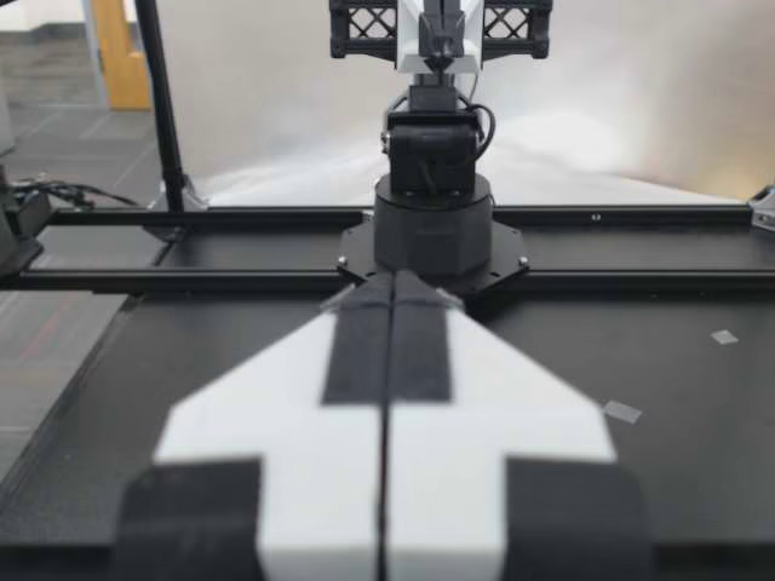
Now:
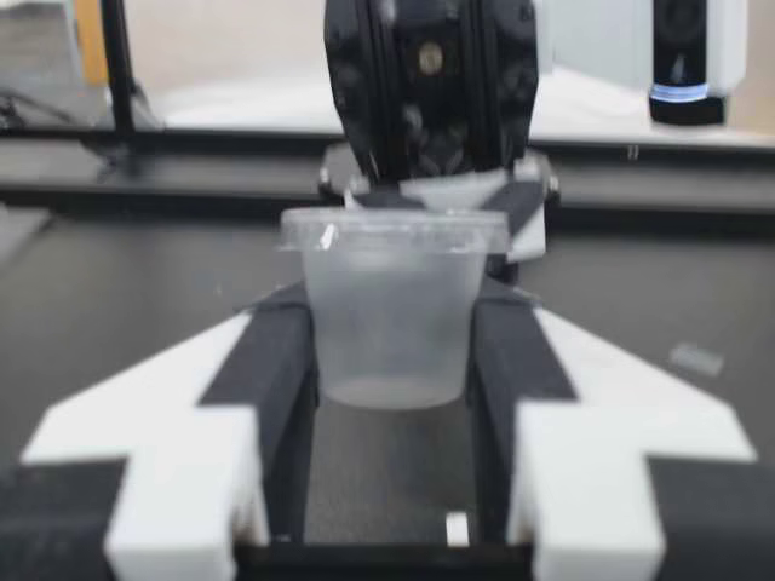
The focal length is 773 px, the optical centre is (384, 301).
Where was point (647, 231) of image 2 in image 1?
[600, 294]
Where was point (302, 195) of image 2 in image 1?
[325, 272]
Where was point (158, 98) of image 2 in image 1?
[201, 182]
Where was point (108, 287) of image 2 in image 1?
[184, 365]
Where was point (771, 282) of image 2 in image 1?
[693, 338]
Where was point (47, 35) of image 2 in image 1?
[70, 59]
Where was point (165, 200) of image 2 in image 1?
[218, 283]
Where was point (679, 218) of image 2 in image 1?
[626, 283]
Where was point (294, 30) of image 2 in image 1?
[312, 121]
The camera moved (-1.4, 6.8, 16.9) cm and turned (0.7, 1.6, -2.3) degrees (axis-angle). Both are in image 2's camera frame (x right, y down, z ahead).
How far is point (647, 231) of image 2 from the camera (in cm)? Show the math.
Match in image 1: (600, 294)
Lens distortion: small
With the camera's turn undone = (600, 294) rotated by (-0.7, -1.6, 2.3) degrees = (577, 312)
Parallax in y = 312 - 231 = 81 px
Pixels from centre = 312 - 301 = 11 px
Depth = (focal length * move down - pixels from centre * move ahead) / parallax = (773 * 6.8 - 11 * 16.9) / 81 = (5256.4 - 185.9) / 81 = 5070.5 / 81 = 62.6 cm
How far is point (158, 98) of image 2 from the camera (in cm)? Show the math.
Match in image 1: (201, 182)
Lens distortion: small
With the camera's turn undone = (201, 182) rotated by (-0.7, -1.6, 2.3) degrees = (183, 183)
Parallax in y = 183 - 98 = 85 px
Pixels from centre = 183 - 301 = -118 px
Depth = (focal length * move down - pixels from centre * move ahead) / parallax = (773 * 6.8 - (-118) * 16.9) / 85 = (5256.4 - (-1994.2)) / 85 = 7250.6 / 85 = 85.3 cm
